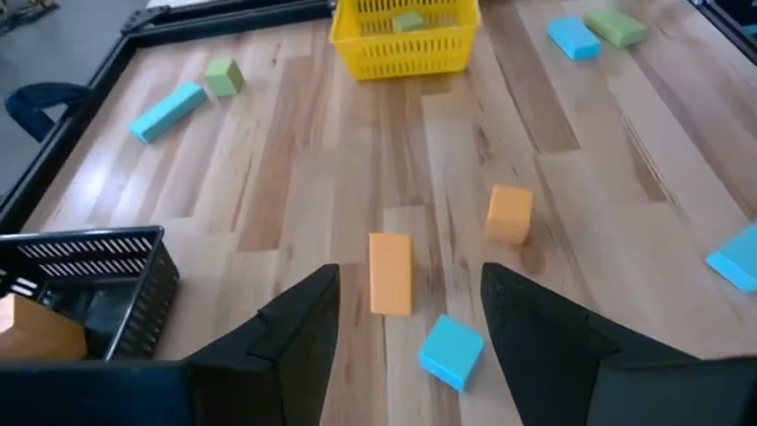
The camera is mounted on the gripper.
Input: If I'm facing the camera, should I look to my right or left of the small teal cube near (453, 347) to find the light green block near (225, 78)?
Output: right
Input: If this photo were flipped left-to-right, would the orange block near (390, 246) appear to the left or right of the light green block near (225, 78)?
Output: left
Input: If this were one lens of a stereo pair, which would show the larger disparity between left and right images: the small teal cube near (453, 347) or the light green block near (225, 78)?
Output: the small teal cube
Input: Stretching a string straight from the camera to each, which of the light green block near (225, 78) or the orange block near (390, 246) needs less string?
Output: the orange block
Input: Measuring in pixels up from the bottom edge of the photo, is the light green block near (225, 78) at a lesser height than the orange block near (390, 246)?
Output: no
